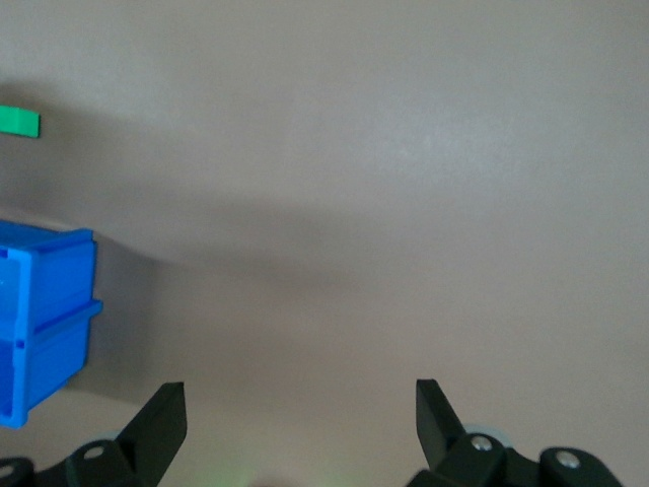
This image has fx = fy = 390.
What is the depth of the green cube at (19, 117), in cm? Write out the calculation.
True size ~ 3.9 cm
Opposite edges: (17, 135), (21, 108)
Apparent size = sqrt((21 - 17)**2 + (135 - 108)**2) = 27 px
Distance = focal length * true size / apparent size = 390 * 3.9 / 27 = 56.3 cm
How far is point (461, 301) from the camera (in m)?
0.573
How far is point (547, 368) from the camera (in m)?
0.576
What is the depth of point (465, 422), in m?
0.607
